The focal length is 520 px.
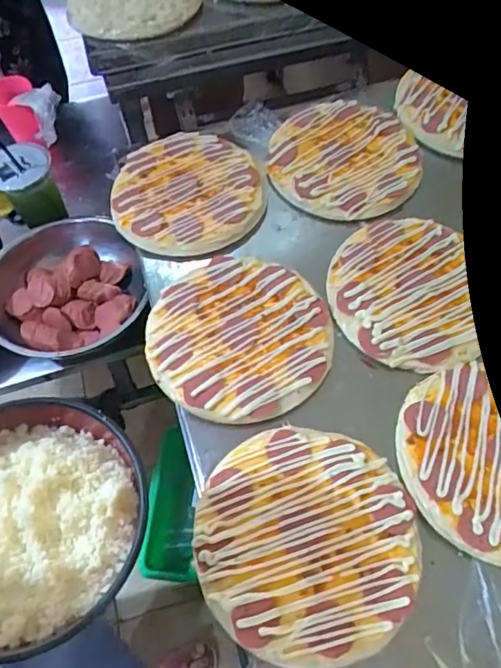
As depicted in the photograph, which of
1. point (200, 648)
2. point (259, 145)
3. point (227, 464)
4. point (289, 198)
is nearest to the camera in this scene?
point (227, 464)

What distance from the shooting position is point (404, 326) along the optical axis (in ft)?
1.86

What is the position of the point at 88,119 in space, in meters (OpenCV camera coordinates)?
(-0.313, -0.413, 1.004)

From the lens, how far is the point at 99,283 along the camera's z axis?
77.0cm

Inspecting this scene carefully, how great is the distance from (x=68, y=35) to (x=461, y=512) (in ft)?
6.52

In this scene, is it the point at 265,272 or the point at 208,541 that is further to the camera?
the point at 265,272

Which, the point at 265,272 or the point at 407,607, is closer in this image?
the point at 407,607

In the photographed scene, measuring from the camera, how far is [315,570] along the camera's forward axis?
0.45m

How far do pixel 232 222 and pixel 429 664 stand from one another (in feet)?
1.63

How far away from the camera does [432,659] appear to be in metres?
0.44

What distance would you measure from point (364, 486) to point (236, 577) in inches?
5.59

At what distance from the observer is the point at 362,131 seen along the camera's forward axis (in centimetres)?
70.4

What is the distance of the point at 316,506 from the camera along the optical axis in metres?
0.48

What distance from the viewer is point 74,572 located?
29.7 cm

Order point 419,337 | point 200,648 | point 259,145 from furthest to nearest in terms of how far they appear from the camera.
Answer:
point 200,648 > point 259,145 > point 419,337

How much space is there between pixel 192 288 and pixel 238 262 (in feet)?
0.21

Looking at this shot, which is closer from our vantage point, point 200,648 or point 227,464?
point 227,464

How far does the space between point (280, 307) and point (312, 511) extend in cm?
22.2

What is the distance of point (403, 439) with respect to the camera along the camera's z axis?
514 mm

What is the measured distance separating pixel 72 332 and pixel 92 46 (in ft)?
1.38

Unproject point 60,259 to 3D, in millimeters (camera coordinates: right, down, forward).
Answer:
(-290, -113, 796)

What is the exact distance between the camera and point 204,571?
0.46 m

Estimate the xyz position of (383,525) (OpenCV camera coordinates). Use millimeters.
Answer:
(120, 173, 472)
